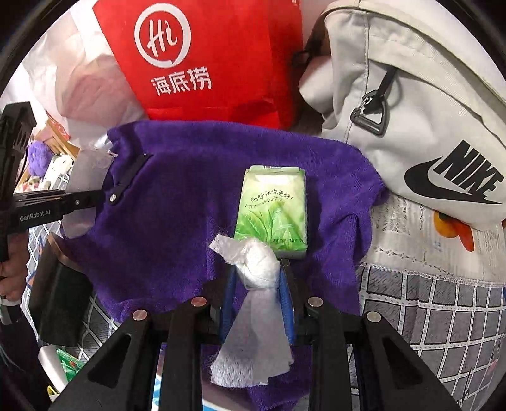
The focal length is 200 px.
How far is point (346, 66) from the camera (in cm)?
11.7
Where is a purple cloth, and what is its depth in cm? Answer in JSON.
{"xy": [145, 254], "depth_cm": 16.6}
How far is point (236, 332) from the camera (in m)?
0.09
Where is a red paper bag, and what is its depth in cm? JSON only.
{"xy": [190, 59], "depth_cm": 14.0}
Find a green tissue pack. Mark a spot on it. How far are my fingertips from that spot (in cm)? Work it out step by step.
Where the fingertips would meet: pixel (258, 268), depth ≈ 12.9 cm
Green tissue pack: pixel (273, 214), depth ≈ 13.9 cm
Forward = object depth − fingertip depth = 13.9 − 12.9 = 1.0 cm
Right of the fingertips ≈ 1.0 cm
Down from the fingertips ≈ -3.7 cm
Distance = √(forward² + right² + down²) = √(1.0² + 1.0² + (-3.7)²) = 4.0 cm
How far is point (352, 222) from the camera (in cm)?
12.5
